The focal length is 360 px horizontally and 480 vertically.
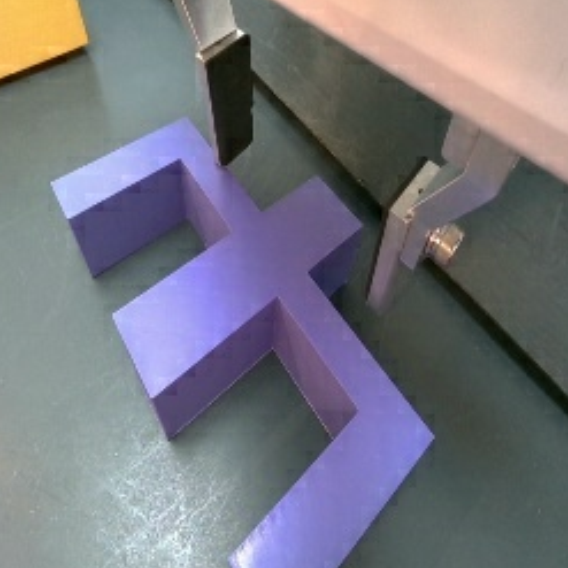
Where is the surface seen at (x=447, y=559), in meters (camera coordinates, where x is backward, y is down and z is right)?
(-0.127, 0.074, 0.058)

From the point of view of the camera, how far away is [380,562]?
12.5 cm

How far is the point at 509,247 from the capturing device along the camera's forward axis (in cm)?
16.3

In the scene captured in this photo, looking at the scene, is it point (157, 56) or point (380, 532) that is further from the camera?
point (157, 56)

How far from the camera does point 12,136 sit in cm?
20.8

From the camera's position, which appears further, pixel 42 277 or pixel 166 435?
pixel 42 277

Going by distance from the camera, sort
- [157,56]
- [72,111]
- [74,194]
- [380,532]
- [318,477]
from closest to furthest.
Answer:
[318,477] → [380,532] → [74,194] → [72,111] → [157,56]

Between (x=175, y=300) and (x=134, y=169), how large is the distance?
0.06m

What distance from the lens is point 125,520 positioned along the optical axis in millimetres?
125

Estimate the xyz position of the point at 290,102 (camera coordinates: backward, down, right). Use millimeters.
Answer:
(-224, -85, 4)

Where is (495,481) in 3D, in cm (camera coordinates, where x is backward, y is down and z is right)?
(-14.1, 5.9, 8.4)

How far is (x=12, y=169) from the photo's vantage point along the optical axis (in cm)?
19.6

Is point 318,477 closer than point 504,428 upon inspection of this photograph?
Yes

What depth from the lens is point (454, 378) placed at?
0.16 metres

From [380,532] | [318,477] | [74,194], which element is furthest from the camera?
[74,194]

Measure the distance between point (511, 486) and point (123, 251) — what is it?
18.5 centimetres

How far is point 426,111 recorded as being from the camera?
182mm

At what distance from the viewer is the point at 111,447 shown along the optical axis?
135 mm

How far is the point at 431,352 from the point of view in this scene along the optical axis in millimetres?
165

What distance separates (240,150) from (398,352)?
10.2cm

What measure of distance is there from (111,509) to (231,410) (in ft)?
0.16
